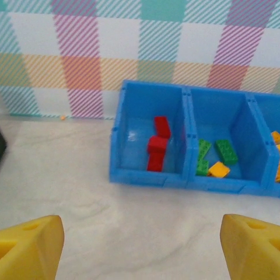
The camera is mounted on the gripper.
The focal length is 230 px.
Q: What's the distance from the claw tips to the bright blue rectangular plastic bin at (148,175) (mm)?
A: 353 millimeters.
